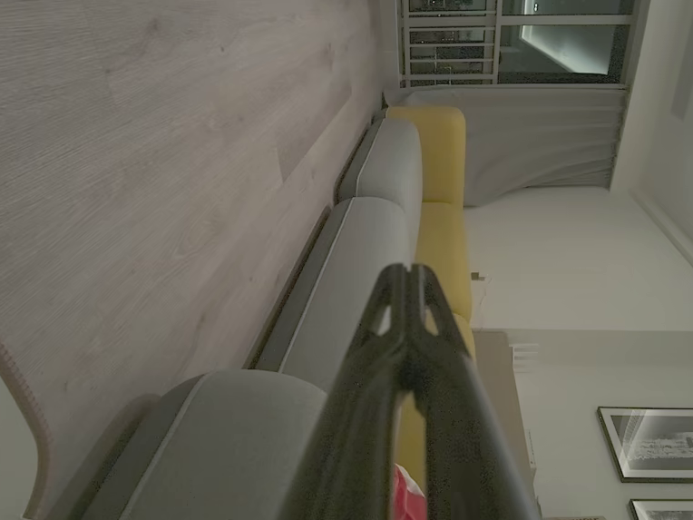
(1) In this picture, how far from the camera is the surface at 140,508? Use a full sentence.
Solution: From the lens, the surface at 140,508 is about 0.60 meters away.
(2) Compute the depth of the surface at 366,85 in camera coordinates. Use a full sentence.
Solution: Measured from the camera, the surface at 366,85 is 2.87 meters away.
(3) how far away is the surface at 594,170 from the surface at 260,409
Use a full sentence.
Solution: The estimated distance from the surface at 594,170 to the surface at 260,409 is 3.94 meters.
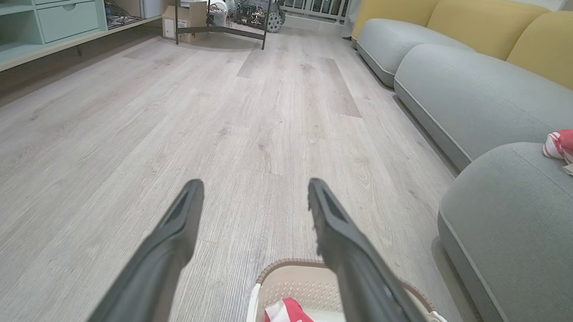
(4) In this picture, how far from the camera is the surface at 252,126? Use a full sentence.
Solution: From the lens, the surface at 252,126 is about 1.16 meters away.
(5) Compute the depth of the surface at 498,182 in camera coordinates. Use a full sentence.
Solution: Measured from the camera, the surface at 498,182 is 0.58 meters away.
(6) how far away is the surface at 65,291 from the surface at 498,182
Use a full sentence.
Solution: The estimated distance from the surface at 65,291 to the surface at 498,182 is 0.91 meters.
